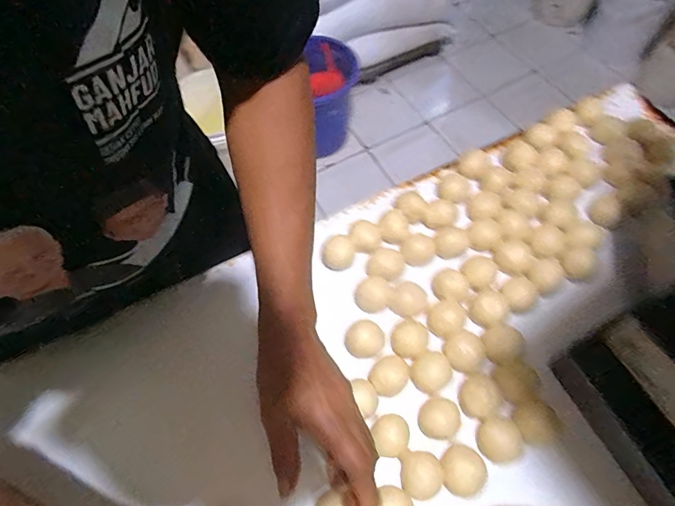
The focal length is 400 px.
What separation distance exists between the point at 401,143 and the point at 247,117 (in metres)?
1.322

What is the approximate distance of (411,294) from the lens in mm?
483

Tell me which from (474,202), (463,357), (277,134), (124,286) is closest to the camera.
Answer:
(277,134)

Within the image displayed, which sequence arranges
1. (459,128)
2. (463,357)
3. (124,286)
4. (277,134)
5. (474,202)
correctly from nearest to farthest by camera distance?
(277,134) → (463,357) → (124,286) → (474,202) → (459,128)

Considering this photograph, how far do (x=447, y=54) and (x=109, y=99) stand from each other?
1.968 metres

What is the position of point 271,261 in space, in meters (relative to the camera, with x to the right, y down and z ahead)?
(-0.059, 0.008, 0.357)

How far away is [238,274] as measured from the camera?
53.2cm

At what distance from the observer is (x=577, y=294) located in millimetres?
488

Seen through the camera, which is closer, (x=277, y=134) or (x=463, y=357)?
(x=277, y=134)

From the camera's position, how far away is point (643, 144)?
1.939 ft

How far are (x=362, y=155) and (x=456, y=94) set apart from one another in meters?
0.633

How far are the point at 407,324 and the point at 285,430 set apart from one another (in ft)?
0.674

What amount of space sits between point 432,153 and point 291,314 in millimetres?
1317

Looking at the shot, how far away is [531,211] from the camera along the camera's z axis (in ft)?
1.750

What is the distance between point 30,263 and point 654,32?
80.47 inches

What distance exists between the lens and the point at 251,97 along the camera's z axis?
34.2 centimetres

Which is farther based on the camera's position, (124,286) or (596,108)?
(596,108)

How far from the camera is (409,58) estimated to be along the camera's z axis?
180.5 cm

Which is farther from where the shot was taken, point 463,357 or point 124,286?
point 124,286

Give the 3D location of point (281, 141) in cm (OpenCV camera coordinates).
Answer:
(-4.8, -9.7, 34.3)

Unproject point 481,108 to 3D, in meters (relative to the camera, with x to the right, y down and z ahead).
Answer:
(0.613, -0.613, 1.687)

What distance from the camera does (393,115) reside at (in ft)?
5.515

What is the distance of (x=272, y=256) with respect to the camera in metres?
0.357
